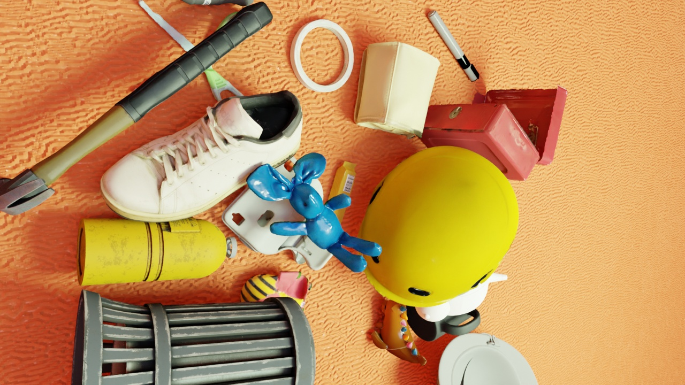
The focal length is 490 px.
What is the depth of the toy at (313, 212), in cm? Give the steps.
Edges: (297, 160), (364, 270)
Actual size ≈ 15.6 cm
Apparent size = sqrt((364 - 297)^2 + (270 - 160)^2) = 129 px
Distance from the camera = focal length * actual size / apparent size = 490 * 15.6 / 129 = 59.3 cm
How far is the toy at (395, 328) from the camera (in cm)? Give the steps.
Edges: (371, 338), (426, 360)
Actual size ≈ 9.1 cm
Apparent size = sqrt((426 - 371)^2 + (360 - 338)^2) = 59 px
Distance from the camera = focal length * actual size / apparent size = 490 * 9.1 / 59 = 75.6 cm
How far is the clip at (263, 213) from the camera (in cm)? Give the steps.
Edges: (242, 191), (319, 269)
Actual size ≈ 14.4 cm
Apparent size = sqrt((319 - 242)^2 + (269 - 191)^2) = 110 px
Distance from the camera = focal length * actual size / apparent size = 490 * 14.4 / 110 = 64.1 cm
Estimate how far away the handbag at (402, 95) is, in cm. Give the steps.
Edges: (403, 42), (382, 130)
Actual size ≈ 12.8 cm
Apparent size = sqrt((403 - 382)^2 + (130 - 42)^2) = 90 px
Distance from the camera = focal length * actual size / apparent size = 490 * 12.8 / 90 = 69.7 cm
